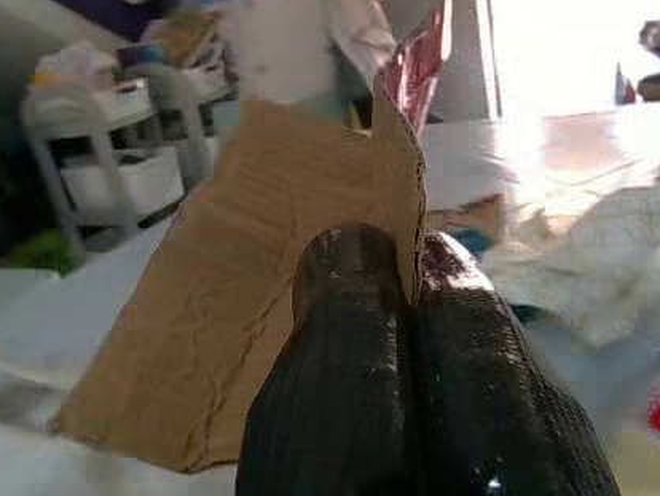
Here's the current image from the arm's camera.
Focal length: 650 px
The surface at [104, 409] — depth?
12.6 cm
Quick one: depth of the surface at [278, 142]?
16.3 cm
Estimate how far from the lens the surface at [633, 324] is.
29.9 cm
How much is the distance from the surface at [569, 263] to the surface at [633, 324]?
4.1 cm
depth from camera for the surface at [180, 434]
11.9 cm
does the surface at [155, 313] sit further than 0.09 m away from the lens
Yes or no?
yes
